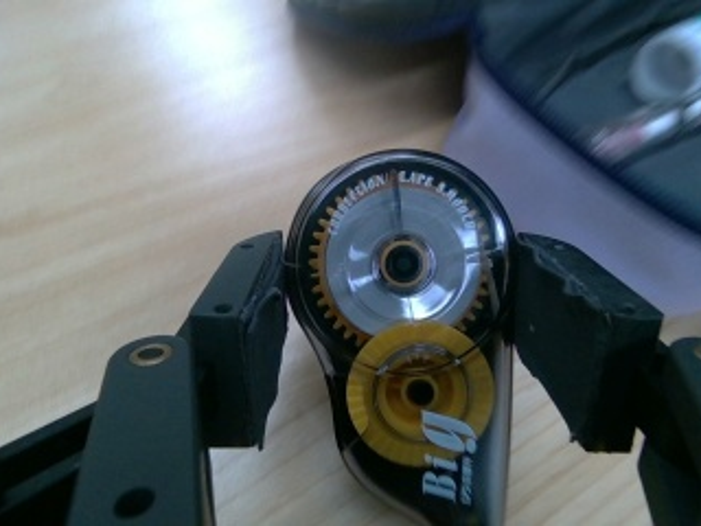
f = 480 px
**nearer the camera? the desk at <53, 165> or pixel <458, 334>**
Pixel <458, 334>.

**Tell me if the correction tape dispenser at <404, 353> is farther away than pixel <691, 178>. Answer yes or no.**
No.

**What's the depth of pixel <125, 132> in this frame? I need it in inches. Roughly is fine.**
7 in.

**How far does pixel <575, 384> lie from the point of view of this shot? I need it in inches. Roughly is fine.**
3 in.

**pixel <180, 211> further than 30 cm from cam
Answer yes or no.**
No.

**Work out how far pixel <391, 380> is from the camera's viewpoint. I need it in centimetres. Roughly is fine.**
9 cm.

